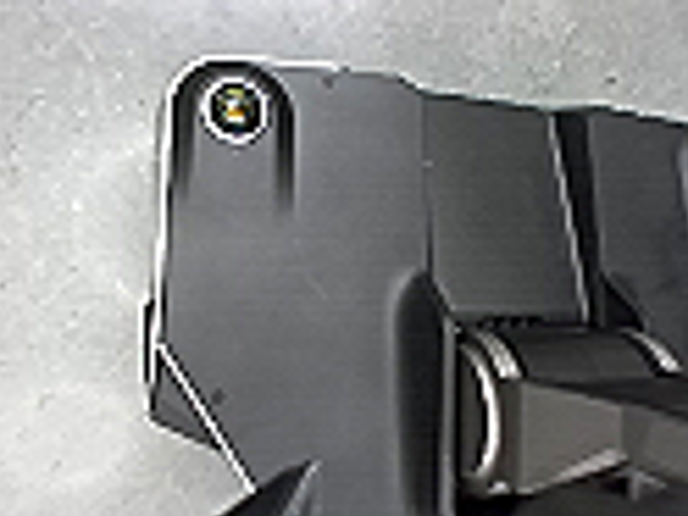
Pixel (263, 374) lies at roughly 41.0 centimetres from the camera.
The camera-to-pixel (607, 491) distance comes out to 27.4 centimetres.
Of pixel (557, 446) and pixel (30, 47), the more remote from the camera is pixel (30, 47).
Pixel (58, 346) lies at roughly 68.0 centimetres from the camera.
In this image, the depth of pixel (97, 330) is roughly 68.9 centimetres.
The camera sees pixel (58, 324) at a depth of 68.0 centimetres.
